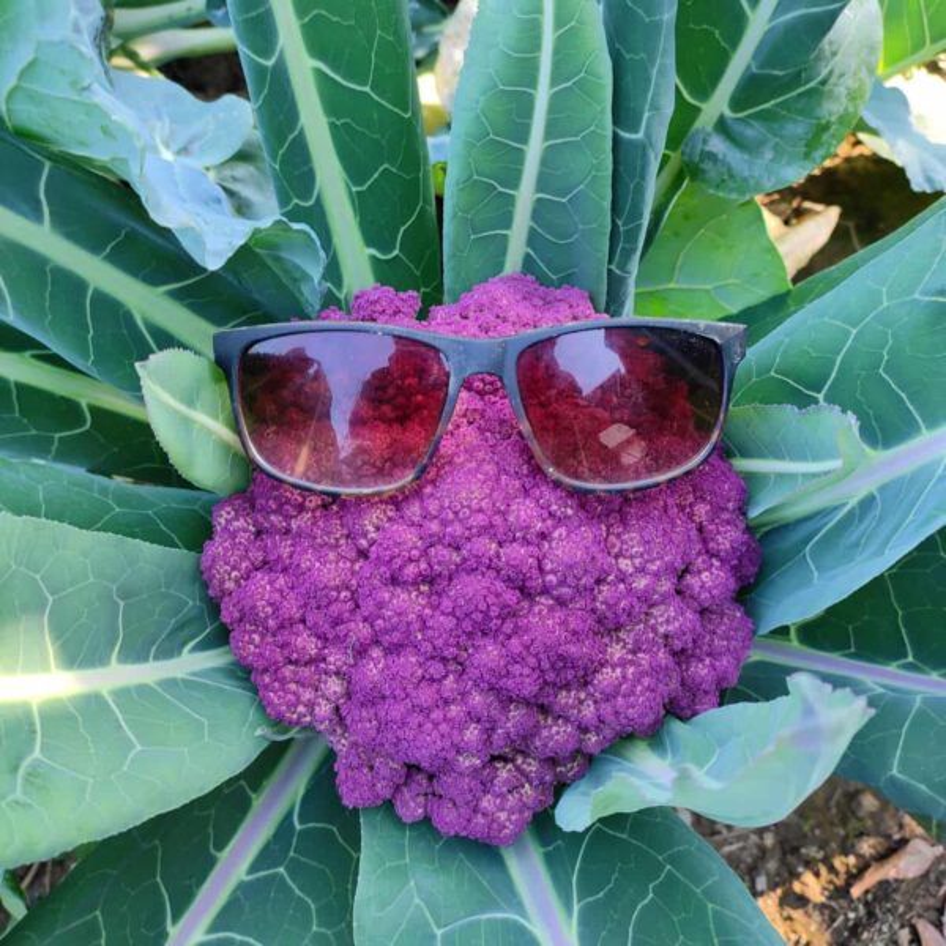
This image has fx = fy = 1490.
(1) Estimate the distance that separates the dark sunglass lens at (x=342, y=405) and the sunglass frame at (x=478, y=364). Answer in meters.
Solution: 0.038 m
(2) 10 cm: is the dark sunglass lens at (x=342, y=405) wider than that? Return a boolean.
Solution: false
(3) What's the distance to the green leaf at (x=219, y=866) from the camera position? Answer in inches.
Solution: 17.2 in
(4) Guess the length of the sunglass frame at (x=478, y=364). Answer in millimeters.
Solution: 137 mm
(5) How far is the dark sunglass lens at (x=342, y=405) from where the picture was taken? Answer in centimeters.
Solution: 40.6 cm
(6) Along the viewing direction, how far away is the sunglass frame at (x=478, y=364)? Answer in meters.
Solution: 0.405 m
